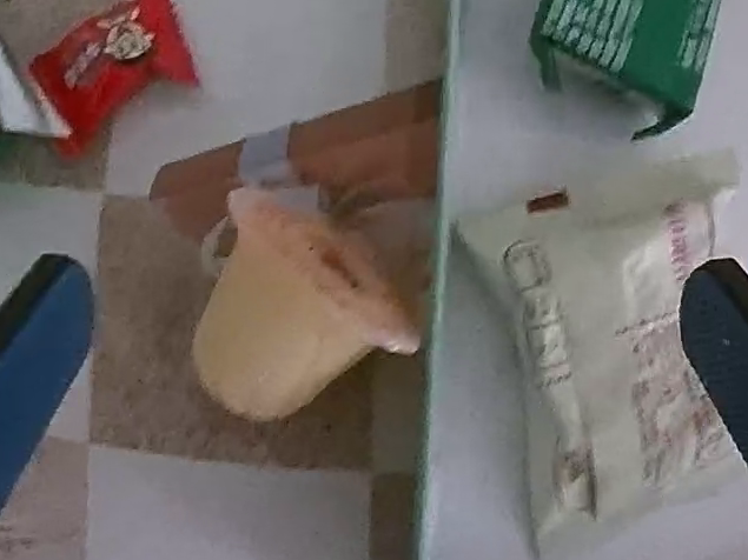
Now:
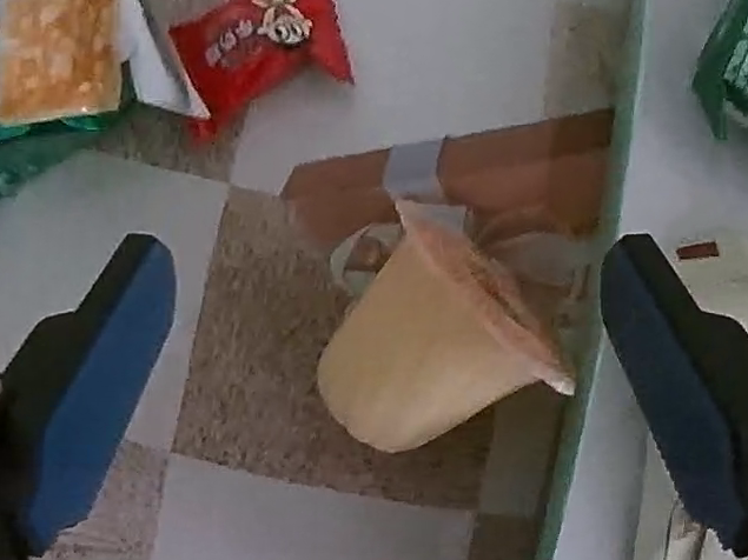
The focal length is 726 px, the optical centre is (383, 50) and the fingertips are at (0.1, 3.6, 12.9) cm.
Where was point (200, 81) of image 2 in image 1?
[62, 103]
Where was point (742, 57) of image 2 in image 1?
[561, 9]
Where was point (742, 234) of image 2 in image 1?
[593, 181]
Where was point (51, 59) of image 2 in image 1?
out of view
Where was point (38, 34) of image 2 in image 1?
out of view
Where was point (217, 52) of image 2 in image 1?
[74, 75]
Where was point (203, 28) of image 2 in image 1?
[60, 55]
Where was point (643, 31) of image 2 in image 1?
[455, 1]
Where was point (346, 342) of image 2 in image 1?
[209, 325]
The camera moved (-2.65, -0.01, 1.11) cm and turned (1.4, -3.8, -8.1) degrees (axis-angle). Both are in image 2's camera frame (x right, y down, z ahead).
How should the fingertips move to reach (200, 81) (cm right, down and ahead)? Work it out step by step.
Match in image 1: (62, 103)
Lens distortion: too large to triangulate
Depth ~ 15.4 cm
Right of the camera = (x - centre x) * depth / focal length = (200 - 383) * 15.4 / 726 = -3.9 cm
Down from the camera = (y - centre y) * depth / focal length = (81 - 50) * 15.4 / 726 = 0.7 cm
Offset = (right, down, depth) - fingertips = (-3.9, 0.7, 15.4) - (0.1, 3.6, 12.9) = (-4.0, -2.9, 2.5) cm
Is that point where the fingertips would close? no
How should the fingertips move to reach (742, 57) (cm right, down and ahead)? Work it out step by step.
Match in image 1: (561, 9)
Lens distortion: too large to triangulate
Depth ~ 14.0 cm
Right of the camera ~ 7.6 cm
Down from the camera ~ 0.1 cm
Offset = (right, down, depth) - fingertips = (7.6, 0.1, 14.0) - (0.1, 3.6, 12.9) = (7.5, -3.5, 1.1) cm
Is that point where the fingertips would close? no
